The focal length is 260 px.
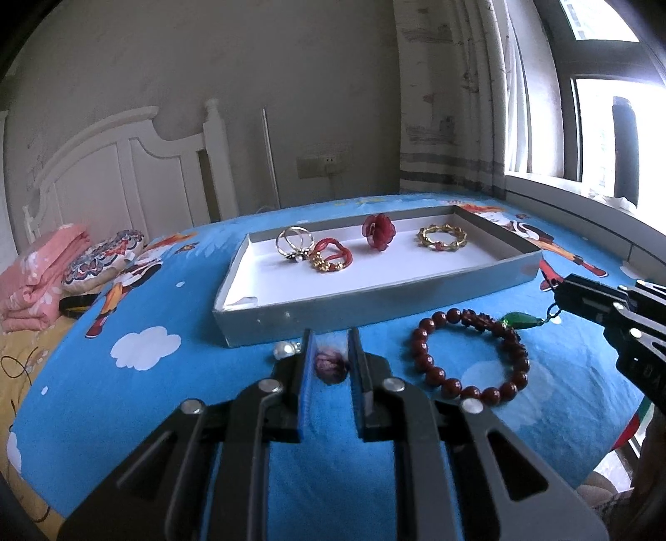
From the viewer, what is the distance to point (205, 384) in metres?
0.145

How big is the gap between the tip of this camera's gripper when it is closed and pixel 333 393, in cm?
3.3

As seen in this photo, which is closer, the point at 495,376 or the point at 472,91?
the point at 495,376

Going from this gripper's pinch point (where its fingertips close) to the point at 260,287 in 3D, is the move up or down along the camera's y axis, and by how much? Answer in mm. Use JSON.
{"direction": "up", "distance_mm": 22}

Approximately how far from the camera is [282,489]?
0.085 m

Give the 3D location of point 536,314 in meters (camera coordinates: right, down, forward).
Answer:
(0.168, 0.033, 0.161)

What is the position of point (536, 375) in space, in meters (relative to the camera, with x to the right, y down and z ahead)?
(0.129, 0.063, 0.115)

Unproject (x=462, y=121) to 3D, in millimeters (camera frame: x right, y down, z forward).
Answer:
(379, -446, 582)

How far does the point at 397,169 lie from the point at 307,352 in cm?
104.9

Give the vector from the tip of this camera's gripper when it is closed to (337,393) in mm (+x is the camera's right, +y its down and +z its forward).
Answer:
(3, 33, 5)

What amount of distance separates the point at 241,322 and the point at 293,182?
896 mm

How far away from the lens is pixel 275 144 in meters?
0.885

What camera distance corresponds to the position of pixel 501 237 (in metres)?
0.251

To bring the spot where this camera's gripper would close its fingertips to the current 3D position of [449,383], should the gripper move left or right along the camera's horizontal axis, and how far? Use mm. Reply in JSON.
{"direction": "right", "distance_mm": 64}

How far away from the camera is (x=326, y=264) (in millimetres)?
262

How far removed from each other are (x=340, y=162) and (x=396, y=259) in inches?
31.93

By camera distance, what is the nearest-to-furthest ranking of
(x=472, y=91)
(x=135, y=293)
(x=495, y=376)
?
(x=495, y=376) < (x=135, y=293) < (x=472, y=91)

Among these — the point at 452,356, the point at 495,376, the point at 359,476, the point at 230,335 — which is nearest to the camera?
the point at 359,476

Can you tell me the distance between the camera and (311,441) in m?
0.109

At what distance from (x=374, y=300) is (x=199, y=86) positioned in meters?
1.088

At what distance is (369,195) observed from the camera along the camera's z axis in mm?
1029

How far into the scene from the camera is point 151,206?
2.840 ft

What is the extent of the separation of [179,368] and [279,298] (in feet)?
0.355

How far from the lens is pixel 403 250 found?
288mm

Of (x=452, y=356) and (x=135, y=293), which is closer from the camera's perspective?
(x=452, y=356)

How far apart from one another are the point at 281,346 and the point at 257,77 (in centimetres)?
103.1

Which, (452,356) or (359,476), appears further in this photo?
(452,356)
